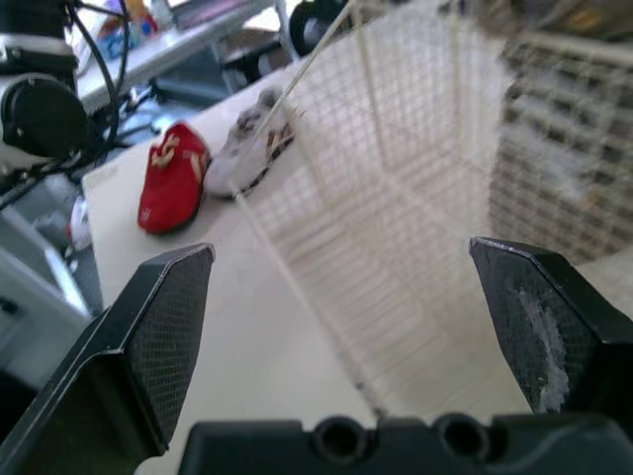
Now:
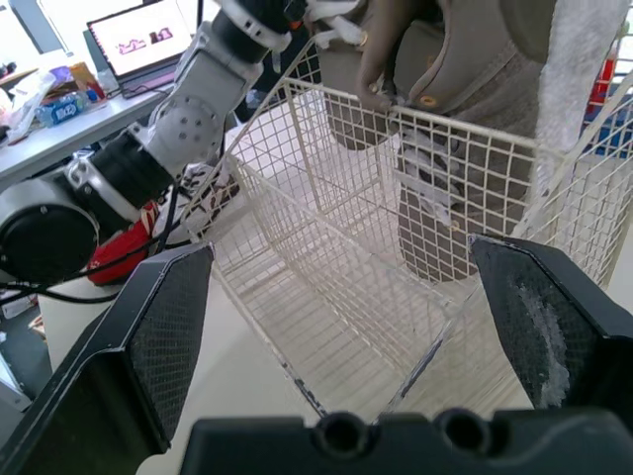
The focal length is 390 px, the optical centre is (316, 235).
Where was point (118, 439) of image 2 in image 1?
on the gripper
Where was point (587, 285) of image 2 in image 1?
on the gripper
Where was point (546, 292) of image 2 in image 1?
on the gripper
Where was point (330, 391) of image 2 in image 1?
[389, 378]
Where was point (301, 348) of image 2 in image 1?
[357, 325]
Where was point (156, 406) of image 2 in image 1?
on the gripper
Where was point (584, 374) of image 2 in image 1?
on the gripper
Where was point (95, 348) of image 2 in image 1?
on the gripper
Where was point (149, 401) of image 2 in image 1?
on the gripper
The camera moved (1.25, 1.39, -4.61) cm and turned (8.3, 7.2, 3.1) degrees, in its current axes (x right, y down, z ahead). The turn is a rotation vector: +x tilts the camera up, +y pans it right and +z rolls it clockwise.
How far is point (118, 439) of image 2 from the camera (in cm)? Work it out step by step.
In image 1: it moves with the camera, so can't triangulate
Depth by eye: about 6.2 cm
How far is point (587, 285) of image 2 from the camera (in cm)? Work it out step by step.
In image 1: it moves with the camera, so can't triangulate
Depth by eye: about 6.7 cm
